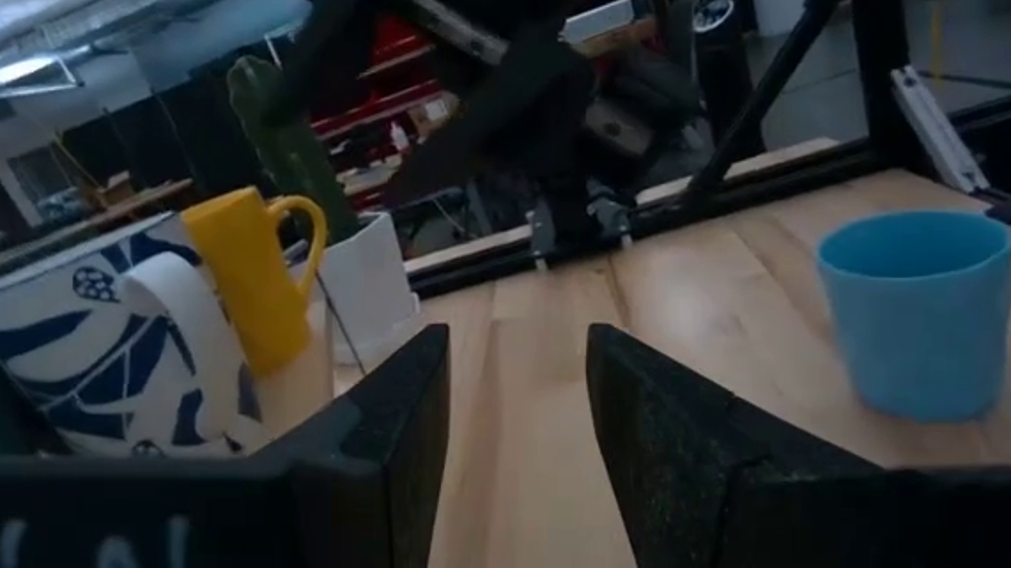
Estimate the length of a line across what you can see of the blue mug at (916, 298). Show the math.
Actual size ≈ 12.2 cm
Edge pixels: (916, 211), (916, 418)
Size in the image = 418 − 211 = 207 px
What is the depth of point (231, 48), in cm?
508.6
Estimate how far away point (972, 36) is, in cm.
357.5
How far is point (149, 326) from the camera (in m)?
0.21
